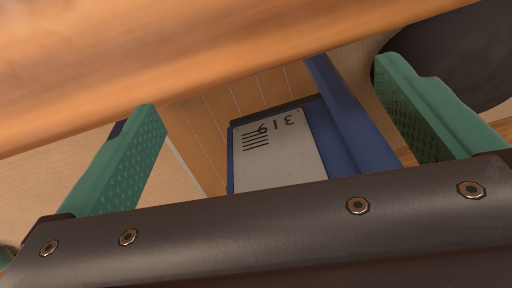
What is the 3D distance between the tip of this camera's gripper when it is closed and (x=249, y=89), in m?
0.768

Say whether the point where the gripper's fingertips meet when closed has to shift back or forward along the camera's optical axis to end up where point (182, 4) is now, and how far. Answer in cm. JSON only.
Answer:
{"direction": "forward", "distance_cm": 6.3}

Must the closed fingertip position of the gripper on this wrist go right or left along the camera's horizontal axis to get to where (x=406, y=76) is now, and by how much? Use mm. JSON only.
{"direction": "right", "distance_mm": 56}

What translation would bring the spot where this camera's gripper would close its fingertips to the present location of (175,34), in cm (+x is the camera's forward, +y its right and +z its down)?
(7.6, -6.5, -6.0)

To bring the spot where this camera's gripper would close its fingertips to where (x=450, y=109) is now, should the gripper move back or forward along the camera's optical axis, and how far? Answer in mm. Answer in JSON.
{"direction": "back", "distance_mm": 58}

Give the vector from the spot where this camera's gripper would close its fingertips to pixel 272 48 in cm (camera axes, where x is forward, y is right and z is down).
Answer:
(8.8, 1.1, -5.3)

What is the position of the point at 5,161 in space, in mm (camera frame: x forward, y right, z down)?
(1179, -1001, 70)

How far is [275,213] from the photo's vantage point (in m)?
0.062

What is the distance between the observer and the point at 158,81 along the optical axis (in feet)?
0.818

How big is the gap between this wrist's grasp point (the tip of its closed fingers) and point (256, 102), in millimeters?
792

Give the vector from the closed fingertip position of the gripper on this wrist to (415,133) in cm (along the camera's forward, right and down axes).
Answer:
(-4.7, 5.3, 2.0)

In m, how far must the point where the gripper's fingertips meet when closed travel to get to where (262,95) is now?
0.783

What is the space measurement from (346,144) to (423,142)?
0.361m

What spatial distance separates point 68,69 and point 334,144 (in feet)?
1.162

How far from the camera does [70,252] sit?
0.221 ft

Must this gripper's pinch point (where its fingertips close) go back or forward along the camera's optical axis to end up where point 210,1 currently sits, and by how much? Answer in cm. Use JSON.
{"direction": "forward", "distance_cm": 6.3}

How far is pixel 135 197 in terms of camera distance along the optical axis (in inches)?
4.84

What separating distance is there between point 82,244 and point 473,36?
0.928m

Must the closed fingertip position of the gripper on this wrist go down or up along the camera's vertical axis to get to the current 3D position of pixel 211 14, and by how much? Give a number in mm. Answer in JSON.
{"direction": "up", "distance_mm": 72}

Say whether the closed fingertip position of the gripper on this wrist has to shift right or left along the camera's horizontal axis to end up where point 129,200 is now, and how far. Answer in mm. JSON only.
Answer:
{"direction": "left", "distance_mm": 54}
